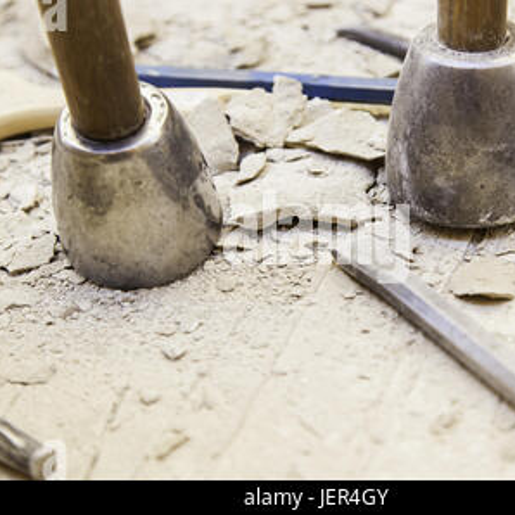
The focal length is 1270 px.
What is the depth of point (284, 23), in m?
0.801
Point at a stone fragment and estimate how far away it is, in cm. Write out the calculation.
Pixel: (344, 135)
Edge pixels: (291, 133), (386, 137)
Span in pixels = sqrt((386 - 291)^2 + (137 - 133)^2) = 95 px
Actual span: about 5.0 cm
Distance = focal length * actual span / span in pixels = 1270 * 5.0 / 95 = 66.8 cm
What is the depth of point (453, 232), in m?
0.616
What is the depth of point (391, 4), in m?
0.811
